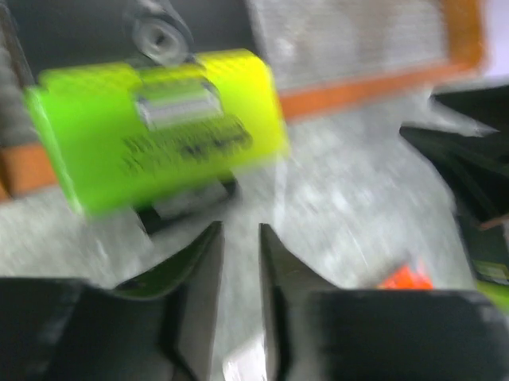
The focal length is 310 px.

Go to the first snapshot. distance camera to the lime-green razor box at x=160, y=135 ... 12.0 cm
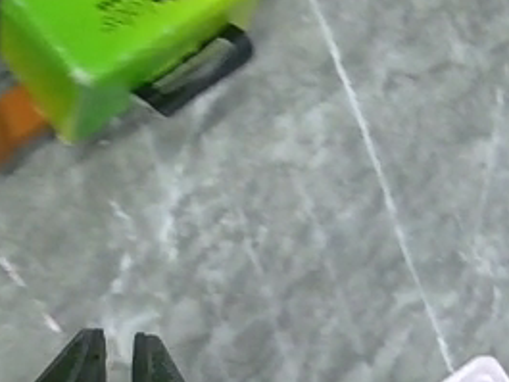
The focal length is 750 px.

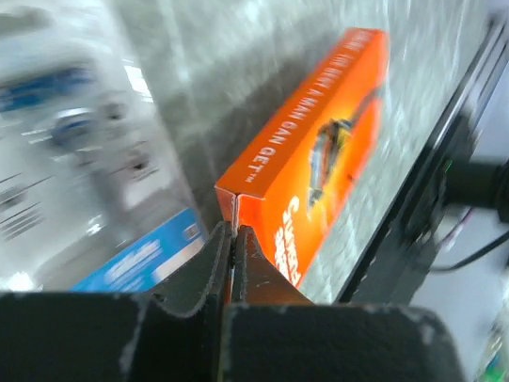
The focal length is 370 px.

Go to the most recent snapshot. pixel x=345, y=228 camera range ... 34.4 cm
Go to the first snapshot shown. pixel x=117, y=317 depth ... 4.9 cm
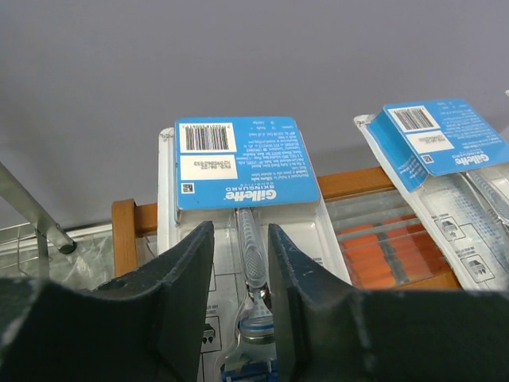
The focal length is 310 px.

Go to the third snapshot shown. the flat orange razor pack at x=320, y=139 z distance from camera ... 19.5 cm
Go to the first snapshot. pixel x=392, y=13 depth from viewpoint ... 32.7 cm
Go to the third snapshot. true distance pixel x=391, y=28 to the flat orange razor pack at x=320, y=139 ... 22.4 cm
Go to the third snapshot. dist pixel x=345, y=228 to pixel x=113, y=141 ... 22.9 cm
